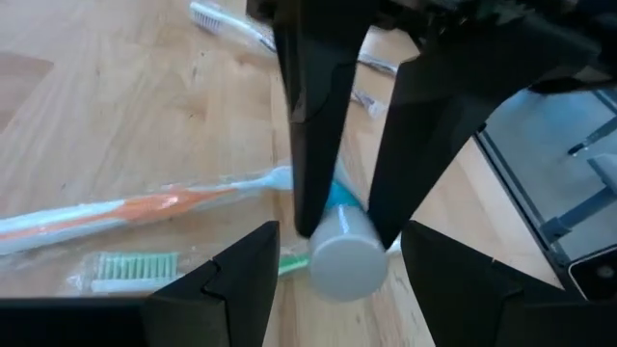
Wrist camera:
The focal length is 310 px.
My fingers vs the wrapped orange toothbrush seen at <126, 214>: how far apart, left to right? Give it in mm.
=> About 97 mm left.
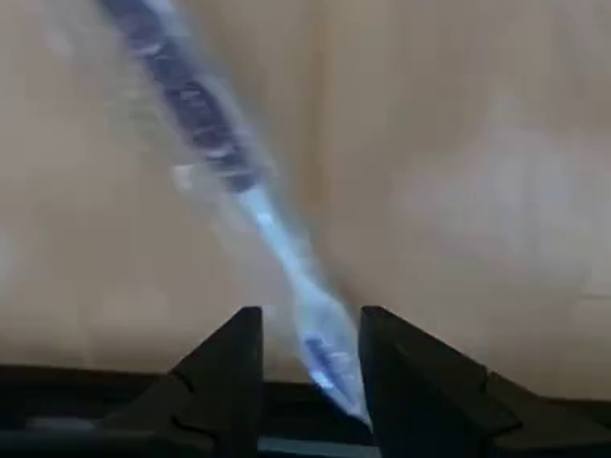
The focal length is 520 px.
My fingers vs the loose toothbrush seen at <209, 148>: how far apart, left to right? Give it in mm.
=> About 23 mm left.
